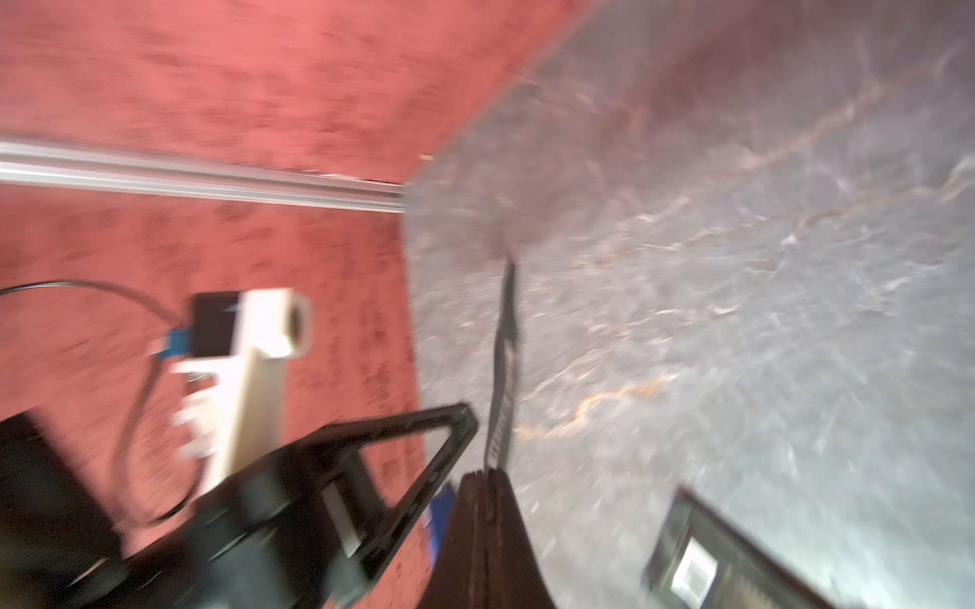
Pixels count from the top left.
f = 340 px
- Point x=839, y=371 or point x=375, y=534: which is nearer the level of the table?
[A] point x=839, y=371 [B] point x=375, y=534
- A
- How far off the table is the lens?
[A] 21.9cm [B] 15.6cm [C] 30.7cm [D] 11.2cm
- A
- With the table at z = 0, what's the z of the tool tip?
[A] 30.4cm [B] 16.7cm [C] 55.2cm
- B
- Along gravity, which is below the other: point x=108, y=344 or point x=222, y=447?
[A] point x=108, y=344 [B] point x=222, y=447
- B
